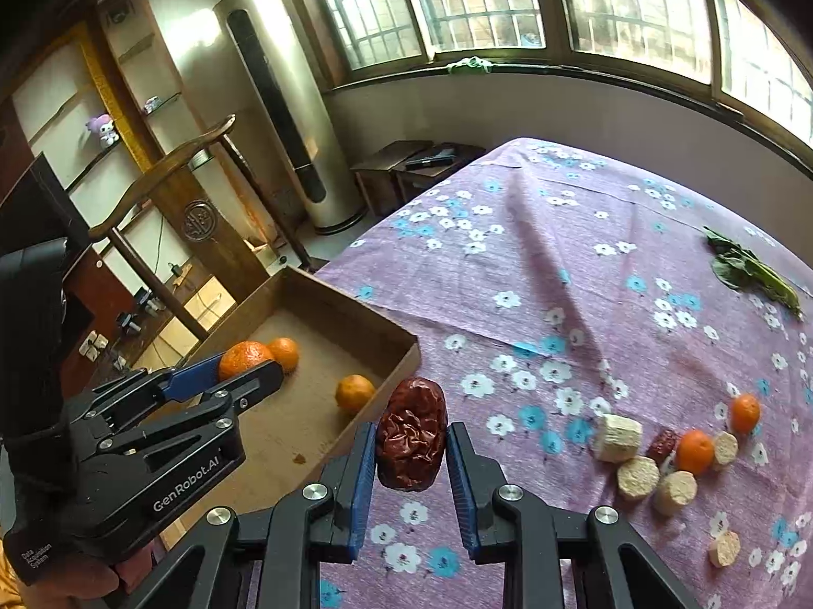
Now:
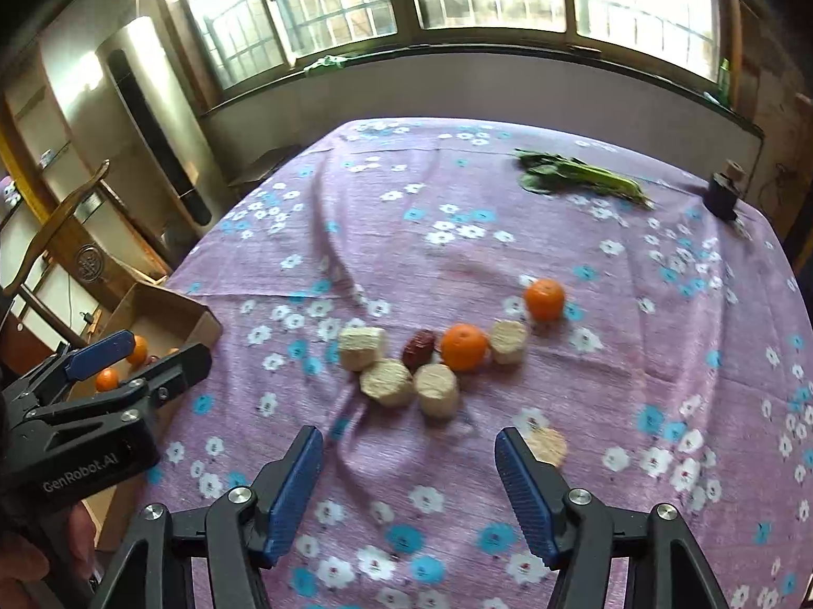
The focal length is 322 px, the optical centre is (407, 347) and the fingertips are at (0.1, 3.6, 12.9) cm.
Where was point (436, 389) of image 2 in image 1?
[683, 496]
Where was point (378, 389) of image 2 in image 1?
[635, 487]
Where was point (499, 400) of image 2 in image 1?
[705, 503]
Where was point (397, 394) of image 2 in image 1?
[648, 494]
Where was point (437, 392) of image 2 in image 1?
[684, 499]
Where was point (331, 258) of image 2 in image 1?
[569, 316]
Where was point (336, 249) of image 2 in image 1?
[578, 308]
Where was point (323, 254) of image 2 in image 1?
[554, 305]
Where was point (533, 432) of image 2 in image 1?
[721, 533]
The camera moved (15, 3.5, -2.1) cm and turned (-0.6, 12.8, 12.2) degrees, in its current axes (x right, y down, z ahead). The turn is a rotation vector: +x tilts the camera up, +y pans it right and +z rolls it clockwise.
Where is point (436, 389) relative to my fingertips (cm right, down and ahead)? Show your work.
Same point in image 1: (683, 496)
Lens distortion: too large to triangulate
Depth ≈ 19.8 cm
Right of the camera = (x − centre x) × depth / focal length = (436 − 407) × 19.8 / 322 = 1.8 cm
Down from the camera = (y − centre y) × depth / focal length = (389 − 347) × 19.8 / 322 = 2.6 cm
Offset = (right, down, depth) − fingertips = (1.8, 2.6, 19.8) − (0.1, 3.6, 12.9) = (1.7, -1.0, 6.9) cm
Between the fingers? no
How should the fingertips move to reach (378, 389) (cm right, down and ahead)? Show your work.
Same point in image 1: (635, 487)
Lens distortion: too large to triangulate
Depth ≈ 21.5 cm
Right of the camera = (x − centre x) × depth / focal length = (378 − 407) × 21.5 / 322 = -1.9 cm
Down from the camera = (y − centre y) × depth / focal length = (389 − 347) × 21.5 / 322 = 2.8 cm
Offset = (right, down, depth) − fingertips = (-1.9, 2.8, 21.5) − (0.1, 3.6, 12.9) = (-2.0, -0.8, 8.6) cm
Between the fingers? no
